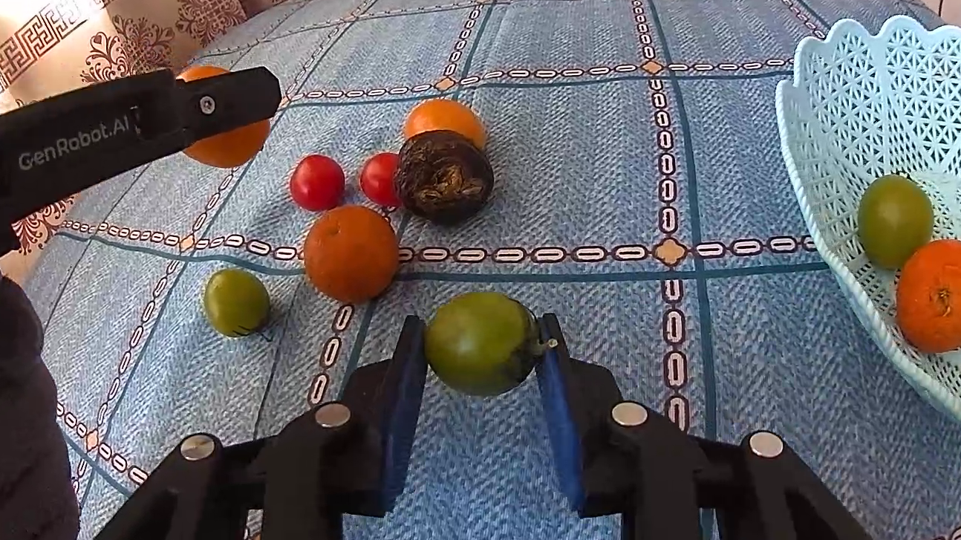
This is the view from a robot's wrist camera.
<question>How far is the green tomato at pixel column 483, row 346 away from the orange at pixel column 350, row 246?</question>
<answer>8.3 centimetres.</answer>
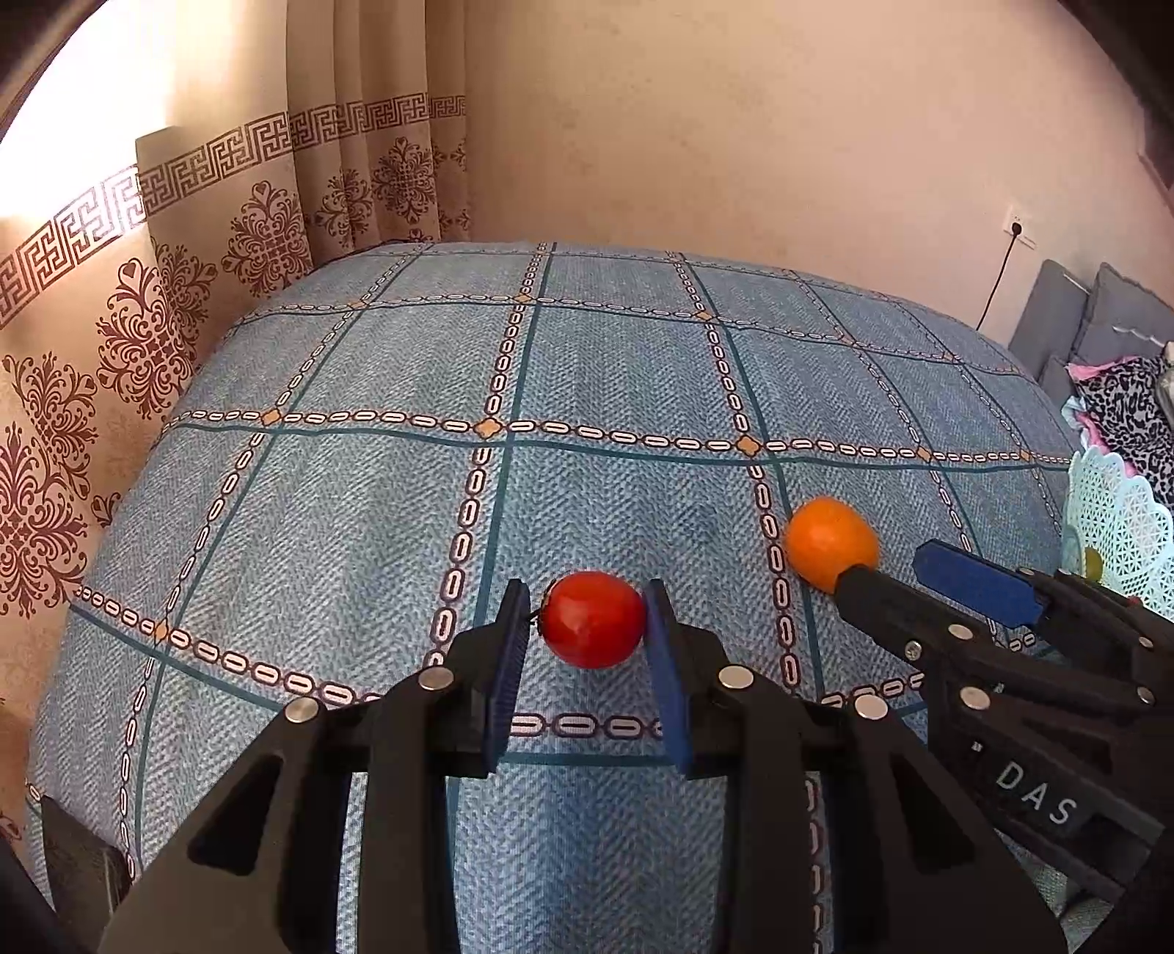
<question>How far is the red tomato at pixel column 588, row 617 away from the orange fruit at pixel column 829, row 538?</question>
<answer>10.2 centimetres.</answer>
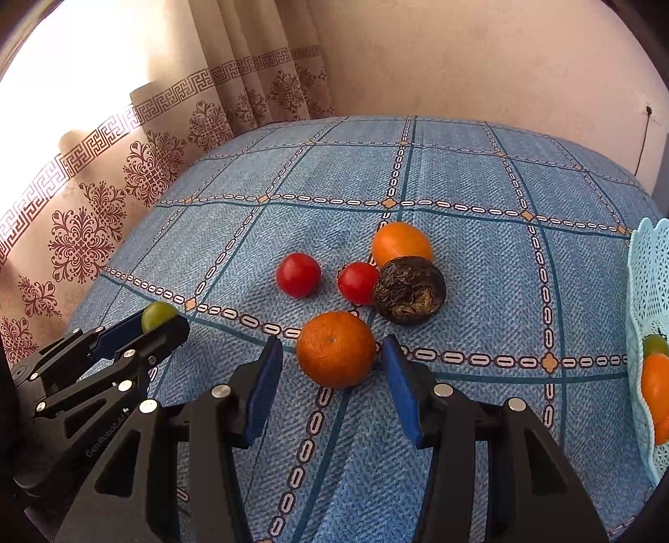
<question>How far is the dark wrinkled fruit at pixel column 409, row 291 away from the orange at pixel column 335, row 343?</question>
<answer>4.5 centimetres.</answer>
